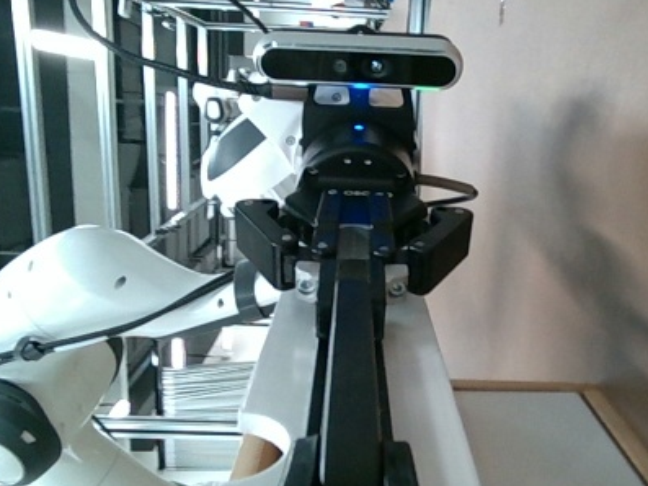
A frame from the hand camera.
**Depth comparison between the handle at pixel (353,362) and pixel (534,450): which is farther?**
Pixel (534,450)

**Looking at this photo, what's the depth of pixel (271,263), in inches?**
11.9 in

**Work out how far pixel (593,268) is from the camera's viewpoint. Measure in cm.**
39.6 cm

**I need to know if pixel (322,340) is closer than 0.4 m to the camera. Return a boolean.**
True

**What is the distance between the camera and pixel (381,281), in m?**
0.249 m

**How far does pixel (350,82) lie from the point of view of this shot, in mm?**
333 mm

